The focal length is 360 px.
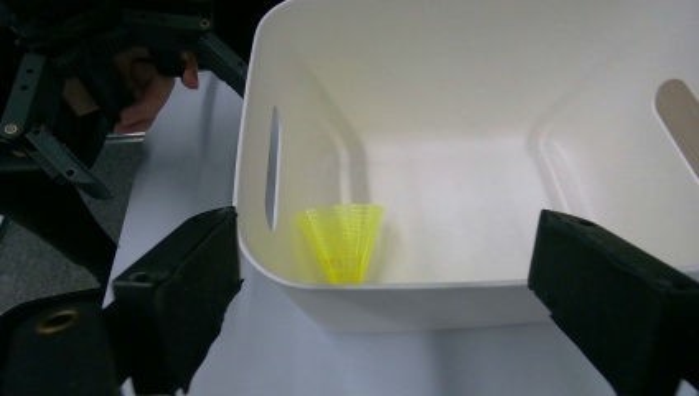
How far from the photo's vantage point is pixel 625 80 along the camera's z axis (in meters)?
0.26

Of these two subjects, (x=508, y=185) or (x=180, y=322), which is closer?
(x=180, y=322)

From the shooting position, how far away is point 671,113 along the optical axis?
0.787 feet

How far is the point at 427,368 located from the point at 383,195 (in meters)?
0.14

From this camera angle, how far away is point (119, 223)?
41.23 inches

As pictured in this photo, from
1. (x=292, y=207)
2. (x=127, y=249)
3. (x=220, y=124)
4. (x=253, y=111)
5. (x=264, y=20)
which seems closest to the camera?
(x=253, y=111)

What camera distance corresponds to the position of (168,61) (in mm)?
240

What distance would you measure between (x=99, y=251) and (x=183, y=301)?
18.86 inches

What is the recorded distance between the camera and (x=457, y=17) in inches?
9.36

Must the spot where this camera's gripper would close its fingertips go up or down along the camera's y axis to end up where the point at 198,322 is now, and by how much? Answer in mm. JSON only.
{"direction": "down", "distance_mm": 19}

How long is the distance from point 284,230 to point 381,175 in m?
0.13

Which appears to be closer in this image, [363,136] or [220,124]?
[363,136]

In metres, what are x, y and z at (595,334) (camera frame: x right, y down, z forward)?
(0.055, 0.030, 0.079)

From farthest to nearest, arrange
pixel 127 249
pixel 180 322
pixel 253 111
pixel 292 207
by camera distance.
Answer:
pixel 127 249 → pixel 292 207 → pixel 253 111 → pixel 180 322

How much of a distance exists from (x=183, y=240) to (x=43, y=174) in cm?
27.9

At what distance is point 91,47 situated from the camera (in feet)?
0.67

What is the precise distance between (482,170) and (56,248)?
0.49 metres

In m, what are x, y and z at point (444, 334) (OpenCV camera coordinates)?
(0.069, 0.099, 0.260)

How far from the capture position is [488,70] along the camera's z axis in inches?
10.86

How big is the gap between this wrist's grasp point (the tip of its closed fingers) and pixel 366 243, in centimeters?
14.5

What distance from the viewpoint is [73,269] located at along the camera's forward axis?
1.01 meters

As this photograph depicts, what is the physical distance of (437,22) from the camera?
240 millimetres

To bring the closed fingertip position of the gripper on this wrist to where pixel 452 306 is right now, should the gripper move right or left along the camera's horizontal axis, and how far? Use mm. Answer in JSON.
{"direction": "right", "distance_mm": 39}

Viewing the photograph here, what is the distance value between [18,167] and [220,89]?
0.613 feet

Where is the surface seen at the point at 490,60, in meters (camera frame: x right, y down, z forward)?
(0.107, -0.103, 0.269)

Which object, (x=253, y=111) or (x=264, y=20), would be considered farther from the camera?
(x=264, y=20)

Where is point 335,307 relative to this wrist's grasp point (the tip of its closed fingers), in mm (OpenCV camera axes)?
(-15, 44, 51)
